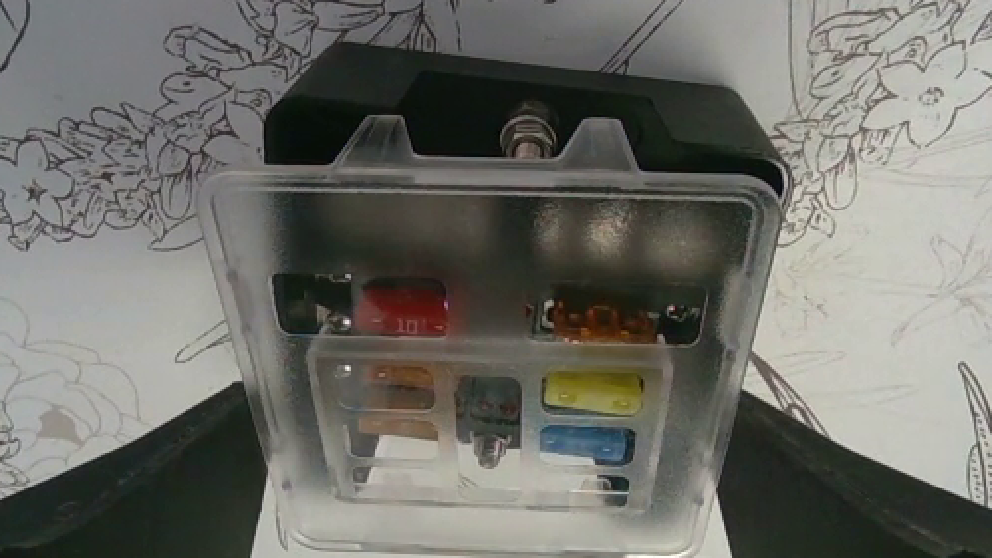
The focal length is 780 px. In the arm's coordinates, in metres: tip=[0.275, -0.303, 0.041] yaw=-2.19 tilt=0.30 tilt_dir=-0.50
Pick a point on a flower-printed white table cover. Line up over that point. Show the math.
Flower-printed white table cover: at (98, 2)
Where the gripper would land: (470, 402)
Gap right in the picture ≈ -0.071 m
Gap up in the picture ≈ 0.066 m
Picture right, in the arm's axes = (cos(yaw), sin(yaw)) = (cos(-2.19), sin(-2.19)) = (-0.580, -0.814)
Picture up, in the arm's axes = (-sin(yaw), cos(yaw)) = (0.814, -0.580)
Move = gap right × picture right + gap up × picture up = -0.071 × (-0.580, -0.814) + 0.066 × (0.814, -0.580) = (0.095, 0.020) m
New position = tip + move = (0.275, -0.303) + (0.095, 0.020) = (0.370, -0.283) m
Length of the move = √(0.095² + 0.020²) = 0.097 m
Already lined up (within 0.02 m)? 0.097 ≥ 0.02, so no
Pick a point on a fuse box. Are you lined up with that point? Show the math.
Fuse box: at (491, 267)
Where the gripper would land: (470, 402)
Gap right in the picture ≈ 0.005 m
Gap up in the picture ≈ 0.039 m
Picture right, in the arm's axes = (cos(yaw), sin(yaw)) = (cos(-2.19), sin(-2.19)) = (-0.580, -0.814)
Picture up, in the arm's axes = (-sin(yaw), cos(yaw)) = (0.814, -0.580)
Move = gap right × picture right + gap up × picture up = 0.005 × (-0.580, -0.814) + 0.039 × (0.814, -0.580) = (0.029, -0.027) m
New position = tip + move = (0.275, -0.303) + (0.029, -0.027) = (0.304, -0.330) m
Length of the move = √(0.029² + (-0.027)²) = 0.040 m
Lined up (within 0.02 m)? 0.040 ≥ 0.02, so no
